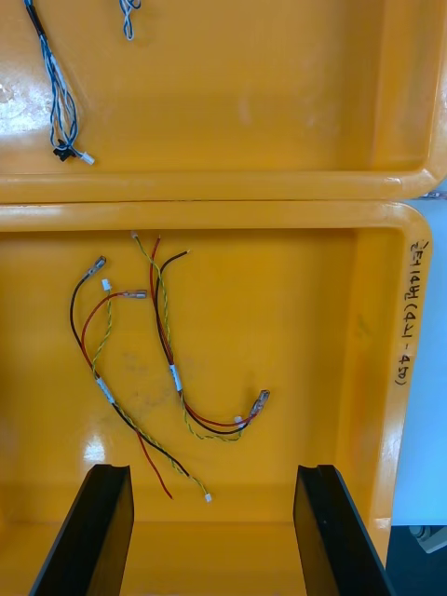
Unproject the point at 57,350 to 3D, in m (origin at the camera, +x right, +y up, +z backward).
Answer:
(-0.127, -0.042, -0.294)

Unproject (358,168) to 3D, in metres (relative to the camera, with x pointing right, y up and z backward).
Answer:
(0.100, 0.091, -0.257)

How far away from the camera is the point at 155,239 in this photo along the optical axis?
270 mm

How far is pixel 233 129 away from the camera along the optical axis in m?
0.25

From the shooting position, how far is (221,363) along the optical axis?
0.30 meters

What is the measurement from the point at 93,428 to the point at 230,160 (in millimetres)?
244

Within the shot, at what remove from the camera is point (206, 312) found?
284 mm

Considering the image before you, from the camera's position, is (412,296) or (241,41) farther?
(241,41)

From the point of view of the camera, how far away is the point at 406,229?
0.20 m

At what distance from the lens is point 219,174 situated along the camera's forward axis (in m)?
0.20

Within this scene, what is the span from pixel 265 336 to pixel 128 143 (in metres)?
0.17

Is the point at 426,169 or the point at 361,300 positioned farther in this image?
the point at 361,300

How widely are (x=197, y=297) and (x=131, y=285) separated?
51 mm

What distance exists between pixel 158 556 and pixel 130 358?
173mm

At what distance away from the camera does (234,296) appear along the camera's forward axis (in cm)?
28.1

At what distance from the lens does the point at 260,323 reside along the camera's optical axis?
287mm

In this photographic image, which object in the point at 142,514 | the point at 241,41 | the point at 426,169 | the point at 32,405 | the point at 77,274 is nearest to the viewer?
the point at 426,169

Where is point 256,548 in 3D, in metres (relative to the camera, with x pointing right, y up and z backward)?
(0.036, -0.217, -0.315)

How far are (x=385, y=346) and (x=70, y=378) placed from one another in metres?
0.24

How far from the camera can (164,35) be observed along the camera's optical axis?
236 mm

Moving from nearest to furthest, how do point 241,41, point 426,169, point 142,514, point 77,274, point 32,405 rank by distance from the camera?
point 426,169, point 241,41, point 77,274, point 32,405, point 142,514

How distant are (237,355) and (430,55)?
222 millimetres

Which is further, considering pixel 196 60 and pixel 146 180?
pixel 196 60
